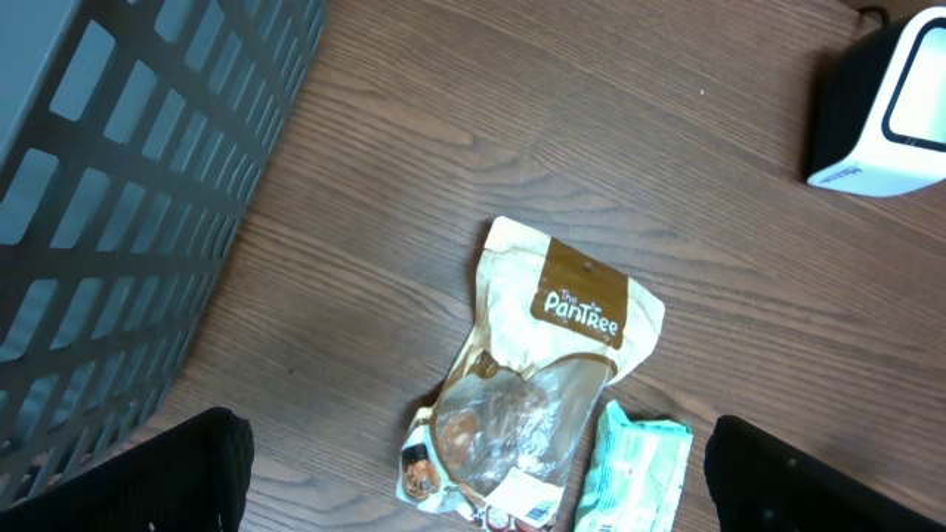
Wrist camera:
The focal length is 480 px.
<question>What move do the gripper fingers need, in their own frame, to reach the dark grey slatted basket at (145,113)?</question>
<answer>About 0.116 m to the left, 0.047 m up and 0.103 m forward.</answer>
<question>Say whether the arm needs to shift left or right to align with the PaniTree treat pouch at (566,327).</question>
<answer>Looks like right.</answer>
<question>How much more must the gripper move forward for its fingers to be level with the PaniTree treat pouch at (566,327)?</question>
<answer>0.209 m forward.</answer>
